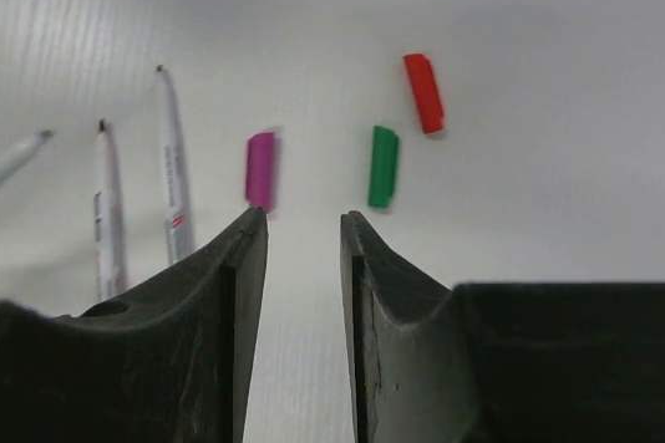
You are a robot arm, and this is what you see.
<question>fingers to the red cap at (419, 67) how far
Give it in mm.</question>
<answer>The separation between the fingertips and the red cap at (419, 67) measures 133 mm.</answer>
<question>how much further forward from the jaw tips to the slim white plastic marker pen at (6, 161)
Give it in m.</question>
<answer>In the pointing direction, the distance still to close between the jaws and the slim white plastic marker pen at (6, 161) is 0.073 m.</answer>
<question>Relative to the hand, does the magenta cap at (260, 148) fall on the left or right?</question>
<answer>Compared with the jaws, the magenta cap at (260, 148) is off to the left.</answer>
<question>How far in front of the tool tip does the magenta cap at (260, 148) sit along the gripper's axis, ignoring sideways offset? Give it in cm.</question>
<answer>Only counting the approach direction, the magenta cap at (260, 148) is forward of the fingertip plane by 8.0 cm.</answer>
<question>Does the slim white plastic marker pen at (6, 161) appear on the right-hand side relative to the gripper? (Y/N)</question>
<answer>N</answer>
